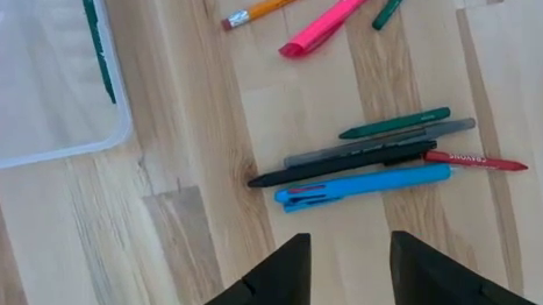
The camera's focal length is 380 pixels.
Input: Are my finger tips less than 14 cm off from the green pen at 394,1?
A: No
B: Yes
Output: A
Input: Are my finger tips less than 7 cm off from the light blue pen at 305,197?
A: Yes
B: No
Output: B
Input: Are my finger tips less than 27 cm off from the green marker at 434,115?
A: No
B: Yes
Output: B
